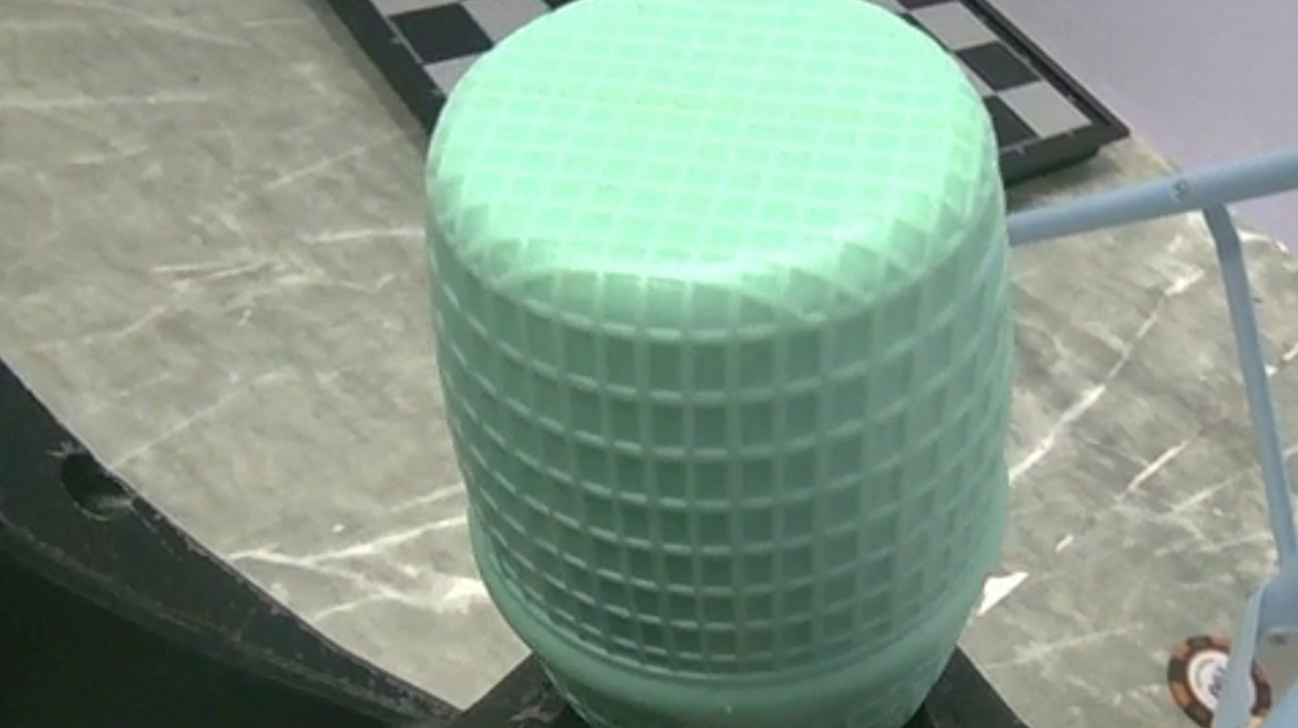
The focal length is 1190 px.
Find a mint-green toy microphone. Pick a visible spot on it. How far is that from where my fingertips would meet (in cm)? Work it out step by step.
Where the fingertips would meet: pixel (760, 650), depth: about 14.9 cm
Mint-green toy microphone: pixel (715, 241), depth: about 6.8 cm
Forward = object depth - fingertip depth = 6.8 - 14.9 = -8.1 cm
Right of the fingertips: about 0.1 cm
Down from the fingertips: about -3.4 cm
Straight-line distance = sqrt(forward^2 + right^2 + down^2) = sqrt((-8.1)^2 + 0.1^2 + (-3.4)^2) = 8.8 cm
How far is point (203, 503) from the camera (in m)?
0.38
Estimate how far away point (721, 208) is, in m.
0.07
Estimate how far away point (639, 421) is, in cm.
7.2
